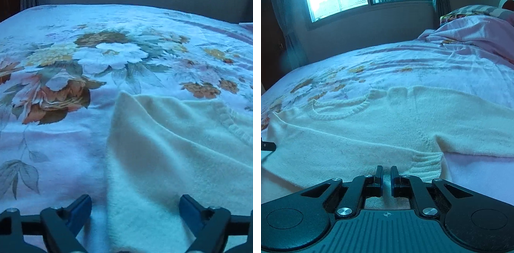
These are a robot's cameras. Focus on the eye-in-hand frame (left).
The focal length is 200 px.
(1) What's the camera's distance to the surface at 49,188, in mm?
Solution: 161 mm
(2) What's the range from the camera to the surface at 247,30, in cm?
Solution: 80.5 cm
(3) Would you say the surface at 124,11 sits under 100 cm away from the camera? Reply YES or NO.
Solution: YES
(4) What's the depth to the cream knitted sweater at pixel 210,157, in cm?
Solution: 18.2 cm
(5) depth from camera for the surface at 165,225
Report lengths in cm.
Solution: 13.0 cm
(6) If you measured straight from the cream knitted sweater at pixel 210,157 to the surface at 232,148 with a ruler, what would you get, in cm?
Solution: 3.8 cm
